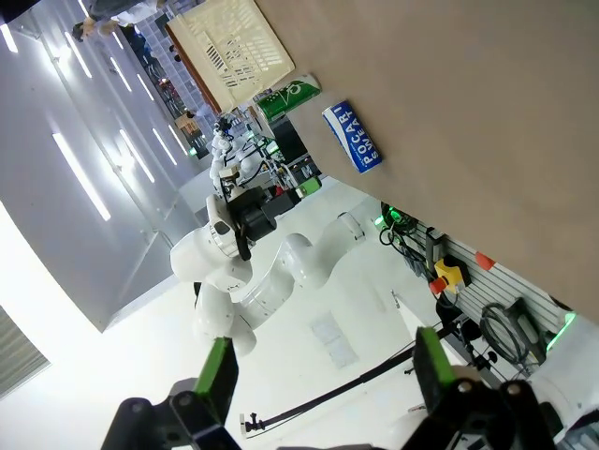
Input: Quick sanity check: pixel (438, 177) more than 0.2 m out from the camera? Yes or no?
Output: yes
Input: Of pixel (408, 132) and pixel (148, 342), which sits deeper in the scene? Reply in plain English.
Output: pixel (148, 342)
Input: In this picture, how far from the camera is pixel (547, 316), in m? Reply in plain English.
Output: The depth is 0.510 m.
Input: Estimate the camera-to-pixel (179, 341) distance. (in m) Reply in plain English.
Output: Around 2.012 m.
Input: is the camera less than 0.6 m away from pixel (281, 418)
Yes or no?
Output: no
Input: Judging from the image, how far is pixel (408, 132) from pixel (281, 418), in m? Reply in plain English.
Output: My estimate is 0.716 m.
